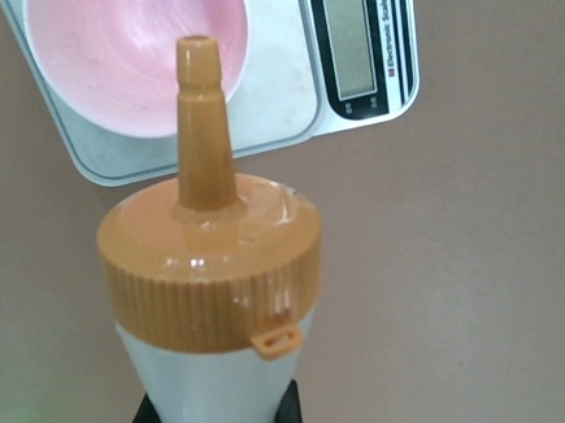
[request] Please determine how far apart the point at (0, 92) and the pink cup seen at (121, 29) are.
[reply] 12.6 cm
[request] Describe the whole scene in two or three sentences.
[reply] An electronic scale with a pink bowl on its platform sits on a plain brown surface. In front of it is a white bottle with an orange-brown cap and a tapered spout, with dark gripper parts just visible behind the bottle. The rest of the surface is bare.
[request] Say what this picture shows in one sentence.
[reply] A white squeeze bottle with an orange-brown nozzle cap is held near an electronic scale that has a pink bowl on it.
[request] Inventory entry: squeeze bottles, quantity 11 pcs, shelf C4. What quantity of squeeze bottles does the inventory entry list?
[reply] The entry lists 11 pcs.
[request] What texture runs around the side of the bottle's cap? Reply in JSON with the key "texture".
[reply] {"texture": "vertical ridges"}
